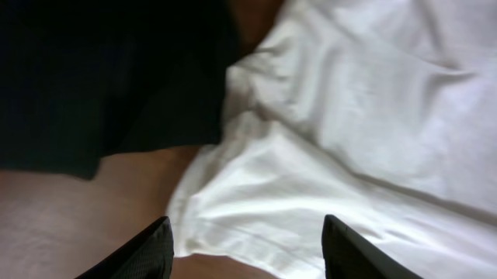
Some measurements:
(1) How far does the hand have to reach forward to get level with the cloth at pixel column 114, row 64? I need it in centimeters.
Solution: 15.4 cm.
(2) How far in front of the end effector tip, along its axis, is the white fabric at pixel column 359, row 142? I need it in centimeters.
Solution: 14.7 cm.
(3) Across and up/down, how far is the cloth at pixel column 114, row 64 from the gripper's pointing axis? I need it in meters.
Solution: 0.117 m left, 0.035 m up.
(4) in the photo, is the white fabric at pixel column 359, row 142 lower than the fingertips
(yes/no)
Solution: No.
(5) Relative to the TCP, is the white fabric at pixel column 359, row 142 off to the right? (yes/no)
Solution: Yes.
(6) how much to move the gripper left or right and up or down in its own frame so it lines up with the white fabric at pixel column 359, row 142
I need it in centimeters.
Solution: 10.7 cm right, 3.7 cm down.
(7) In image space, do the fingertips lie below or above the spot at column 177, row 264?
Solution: Above.
